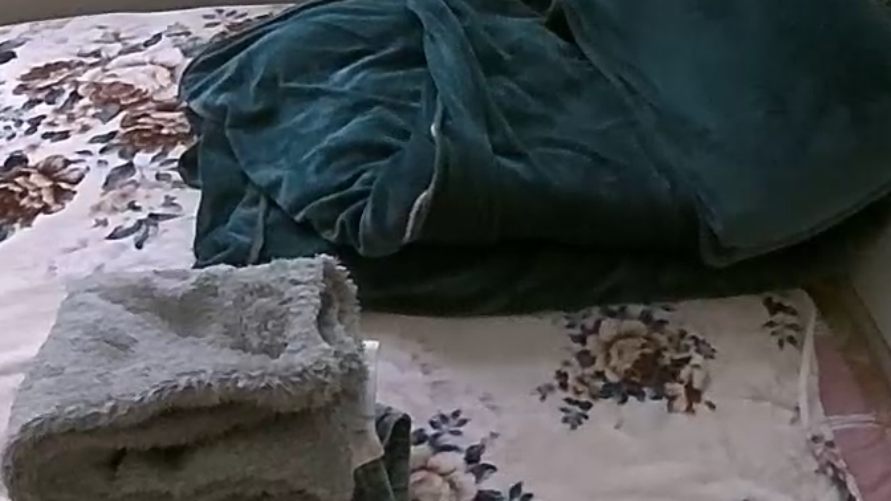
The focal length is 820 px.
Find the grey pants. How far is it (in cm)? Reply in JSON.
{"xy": [192, 419], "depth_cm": 56.7}
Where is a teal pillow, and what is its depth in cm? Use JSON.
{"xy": [761, 47], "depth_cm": 91.0}
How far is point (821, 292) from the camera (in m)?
1.025
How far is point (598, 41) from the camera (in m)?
1.103
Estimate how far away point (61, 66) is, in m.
1.501
